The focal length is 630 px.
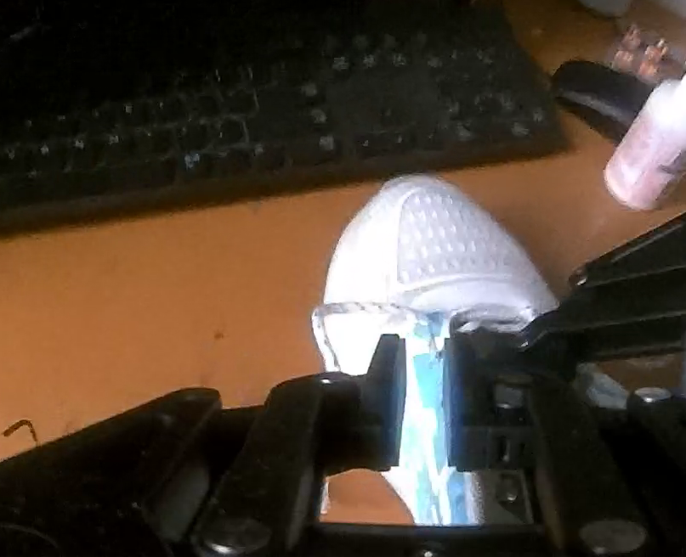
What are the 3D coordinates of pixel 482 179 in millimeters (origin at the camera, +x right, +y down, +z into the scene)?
(81, -57, 362)

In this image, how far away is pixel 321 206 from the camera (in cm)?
33.5

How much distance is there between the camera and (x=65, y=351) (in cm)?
27.1

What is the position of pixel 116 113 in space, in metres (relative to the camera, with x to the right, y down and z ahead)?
(-0.122, -0.084, 0.315)

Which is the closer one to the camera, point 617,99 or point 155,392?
point 155,392

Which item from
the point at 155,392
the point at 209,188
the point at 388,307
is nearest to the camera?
the point at 388,307

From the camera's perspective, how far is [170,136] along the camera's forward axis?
0.315 metres

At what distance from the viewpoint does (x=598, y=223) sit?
35.7cm

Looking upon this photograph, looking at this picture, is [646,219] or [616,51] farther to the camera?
[616,51]

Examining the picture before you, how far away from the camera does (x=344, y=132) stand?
33.9 cm

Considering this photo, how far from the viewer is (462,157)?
352mm

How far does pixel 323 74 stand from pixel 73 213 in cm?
16.1

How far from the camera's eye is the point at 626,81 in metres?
0.395

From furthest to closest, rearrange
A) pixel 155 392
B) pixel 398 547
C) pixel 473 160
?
pixel 473 160 > pixel 155 392 > pixel 398 547

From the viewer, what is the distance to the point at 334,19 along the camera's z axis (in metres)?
0.375

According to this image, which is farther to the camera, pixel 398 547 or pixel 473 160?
pixel 473 160

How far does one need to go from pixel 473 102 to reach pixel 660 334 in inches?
9.35

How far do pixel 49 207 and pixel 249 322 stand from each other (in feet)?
0.375

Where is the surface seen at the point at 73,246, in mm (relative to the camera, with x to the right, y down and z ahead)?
(-135, -13, 298)

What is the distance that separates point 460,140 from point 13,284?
25.5 centimetres

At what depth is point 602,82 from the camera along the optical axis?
396mm

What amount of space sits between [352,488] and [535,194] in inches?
8.07

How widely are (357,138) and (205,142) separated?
0.082m
